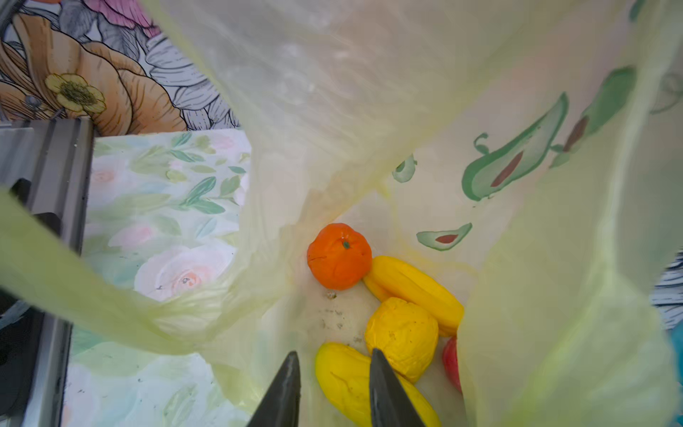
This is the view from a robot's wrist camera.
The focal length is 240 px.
<question>whether the surface at (152, 271) is farther from the viewer than the long yellow fruit at (347, 384)</question>
<answer>Yes</answer>
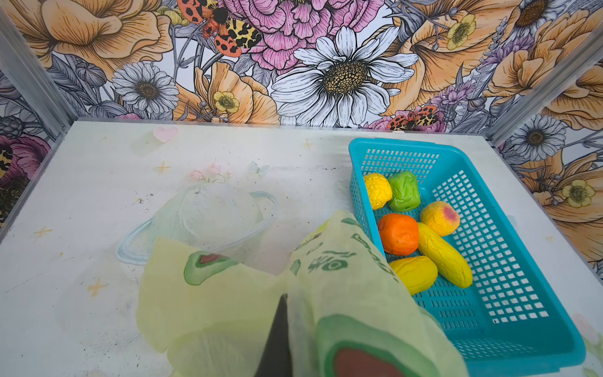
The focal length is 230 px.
<question>whether the surface at (76, 168) is farther from the viewer than the turquoise basket at (504, 351)</question>
<answer>Yes</answer>
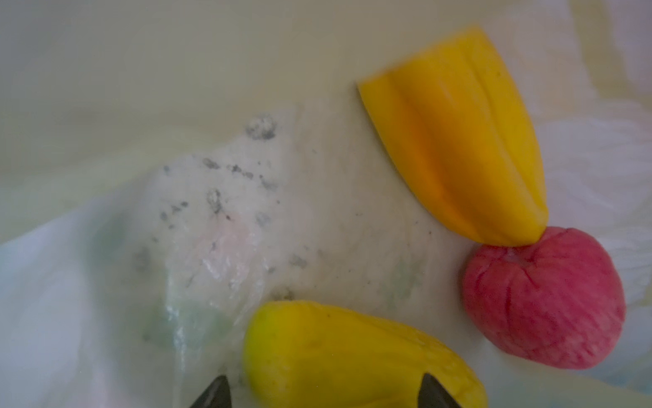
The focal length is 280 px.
<question>whether the long orange-yellow fruit at (460, 146) is farther from the viewer than the yellow fruit at (357, 381)</question>
<answer>Yes</answer>
